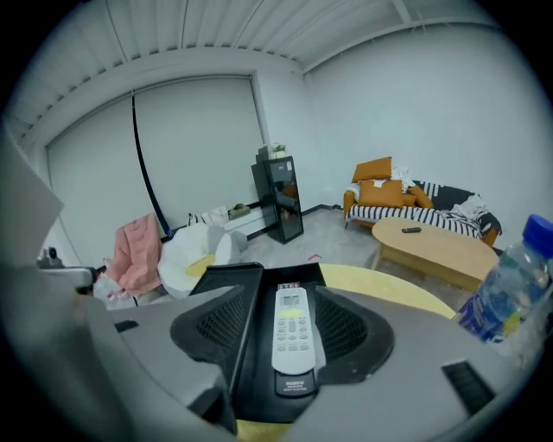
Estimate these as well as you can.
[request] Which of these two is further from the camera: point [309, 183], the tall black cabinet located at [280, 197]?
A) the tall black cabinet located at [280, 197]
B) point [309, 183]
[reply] B
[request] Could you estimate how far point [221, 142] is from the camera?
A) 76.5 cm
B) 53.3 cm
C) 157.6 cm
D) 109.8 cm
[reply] C
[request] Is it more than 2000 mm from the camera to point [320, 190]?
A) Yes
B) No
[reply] A
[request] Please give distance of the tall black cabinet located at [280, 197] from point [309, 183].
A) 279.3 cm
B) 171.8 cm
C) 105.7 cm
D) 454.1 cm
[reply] C
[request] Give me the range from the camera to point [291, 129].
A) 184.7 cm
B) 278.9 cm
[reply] A
